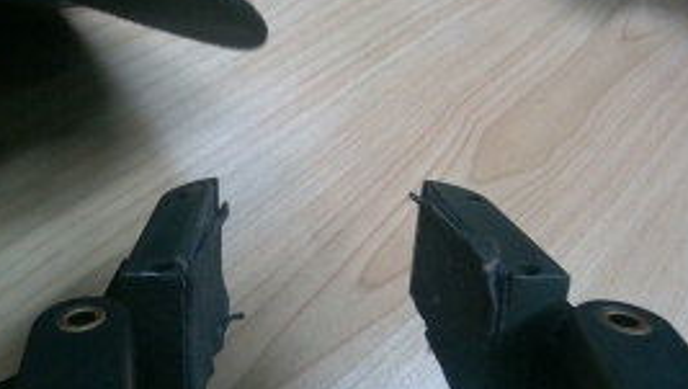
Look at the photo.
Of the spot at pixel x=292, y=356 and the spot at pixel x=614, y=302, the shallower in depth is the spot at pixel x=614, y=302.
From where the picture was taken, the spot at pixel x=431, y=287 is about 0.10 m away.
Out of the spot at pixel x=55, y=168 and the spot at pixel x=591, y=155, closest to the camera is the spot at pixel x=55, y=168.
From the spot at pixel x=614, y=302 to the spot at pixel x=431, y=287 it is 0.03 m.
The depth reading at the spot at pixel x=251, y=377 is 0.13 m.
